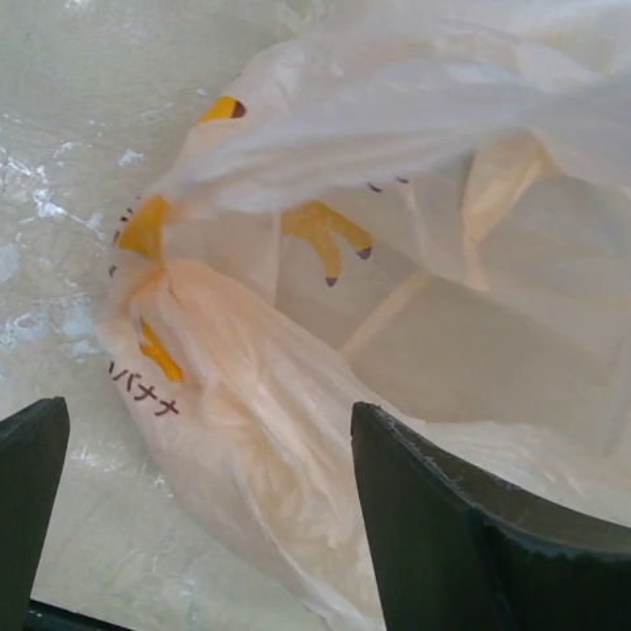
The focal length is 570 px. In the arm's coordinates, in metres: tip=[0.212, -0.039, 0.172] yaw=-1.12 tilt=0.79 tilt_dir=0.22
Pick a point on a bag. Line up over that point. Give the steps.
Bag: pixel (487, 329)
Going straight down, the gripper lands at: (168, 363)
Gap right in the picture ~ 0.205 m
Gap up in the picture ~ 0.004 m
Picture right, in the arm's axes = (cos(yaw), sin(yaw)) = (cos(-1.12), sin(-1.12)) = (0.436, -0.900)
Picture up, in the arm's axes = (-sin(yaw), cos(yaw)) = (0.900, 0.436)
Move = gap right * picture right + gap up * picture up = 0.205 * (0.436, -0.900) + 0.004 * (0.900, 0.436) = (0.093, -0.183) m
Goal = tip + move = (0.212, -0.039) + (0.093, -0.183) = (0.305, -0.222) m
Length of the move = sqrt(0.093**2 + (-0.183)**2) = 0.205 m
Lined up before the move (within 0.02 m)? 0.205 >= 0.02, so no
